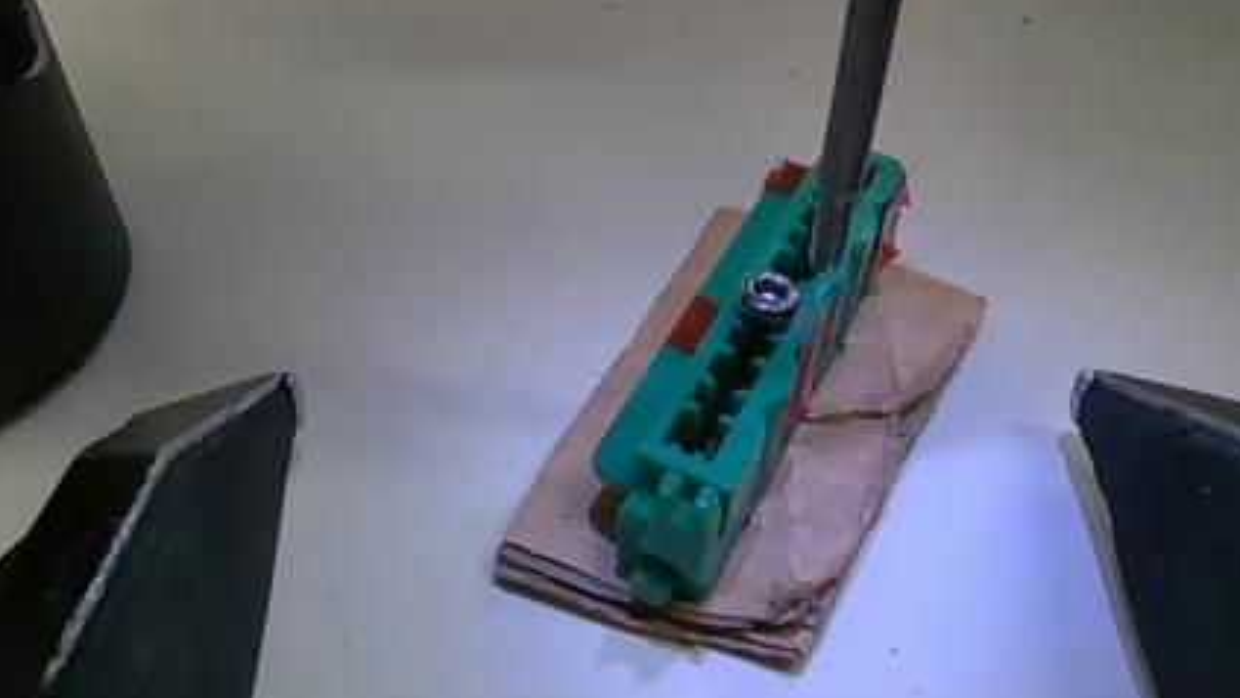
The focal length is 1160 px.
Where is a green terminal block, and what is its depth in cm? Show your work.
Position in the image: (690, 453)
Edges: (675, 332), (805, 401)
Span in the image = √((805 − 675)² + (401 − 332)²) = 147 px
Actual span ≈ 1.2 cm
Depth = focal length × actual span ÷ span in the image = 1160 × 1.2 ÷ 147 = 9.5 cm
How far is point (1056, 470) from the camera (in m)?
0.104
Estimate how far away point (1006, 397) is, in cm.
10.9
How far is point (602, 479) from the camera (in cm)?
9.2
